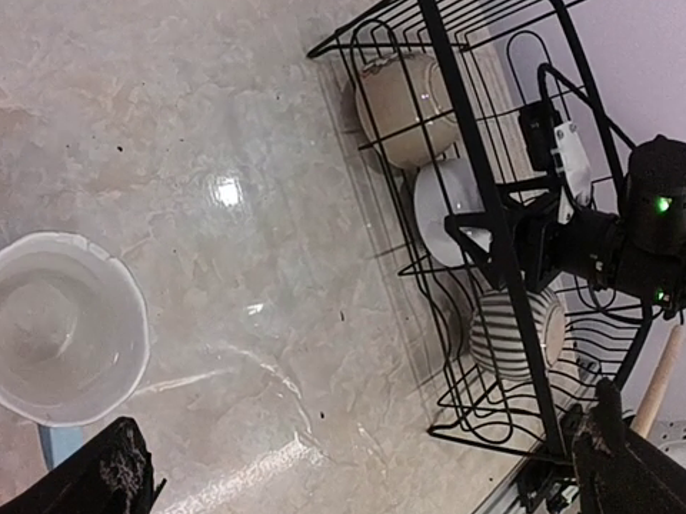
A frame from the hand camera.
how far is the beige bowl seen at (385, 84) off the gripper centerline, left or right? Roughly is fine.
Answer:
The sideways correction needed to align the end effector with the beige bowl seen at (385, 84) is 0.03 metres right.
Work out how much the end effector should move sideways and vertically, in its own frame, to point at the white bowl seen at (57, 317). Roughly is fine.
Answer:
The sideways and vertical offset from the gripper's axis to the white bowl seen at (57, 317) is 0.18 metres left and 0.10 metres down.
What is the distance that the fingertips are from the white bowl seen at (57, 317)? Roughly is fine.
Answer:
The gap from the gripper tips to the white bowl seen at (57, 317) is around 0.25 metres.
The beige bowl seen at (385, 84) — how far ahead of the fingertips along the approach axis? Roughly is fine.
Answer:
Projected onto the approach axis, the distance from the fingertips to the beige bowl seen at (385, 84) comes to 0.37 metres.
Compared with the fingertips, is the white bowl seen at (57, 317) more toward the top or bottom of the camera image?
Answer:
The white bowl seen at (57, 317) is nearer the top of the camera image than the fingertips.
